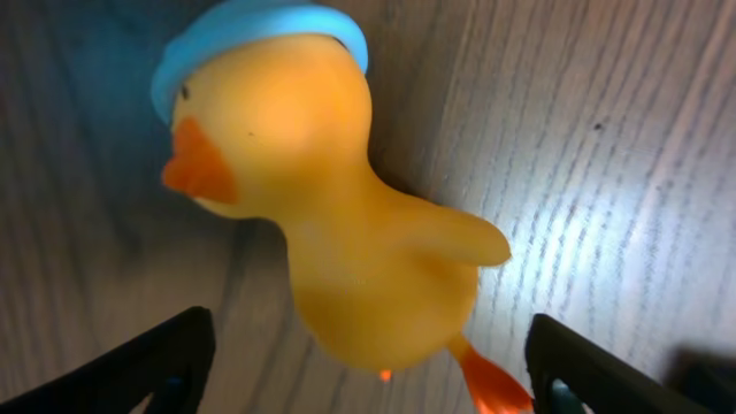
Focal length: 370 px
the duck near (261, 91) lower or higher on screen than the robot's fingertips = Higher.
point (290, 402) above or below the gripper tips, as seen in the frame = Below.
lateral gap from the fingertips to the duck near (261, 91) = Left 2.1 centimetres.
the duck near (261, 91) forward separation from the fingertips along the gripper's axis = 0.6 centimetres.
